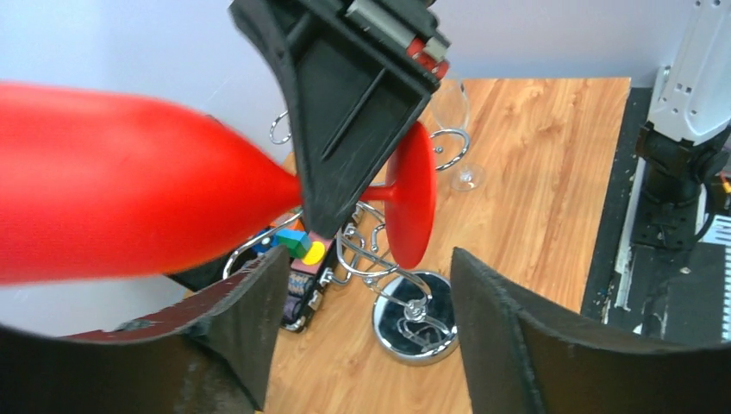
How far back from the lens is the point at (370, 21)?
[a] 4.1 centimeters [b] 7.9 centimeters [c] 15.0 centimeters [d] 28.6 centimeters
c
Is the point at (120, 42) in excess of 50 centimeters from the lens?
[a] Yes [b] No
a
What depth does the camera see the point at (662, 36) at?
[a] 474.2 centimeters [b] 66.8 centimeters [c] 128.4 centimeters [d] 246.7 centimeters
b
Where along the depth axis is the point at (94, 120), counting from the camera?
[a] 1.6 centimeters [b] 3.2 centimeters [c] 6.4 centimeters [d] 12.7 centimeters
d
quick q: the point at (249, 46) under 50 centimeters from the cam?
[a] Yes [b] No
b
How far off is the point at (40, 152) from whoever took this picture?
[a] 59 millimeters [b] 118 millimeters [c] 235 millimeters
b
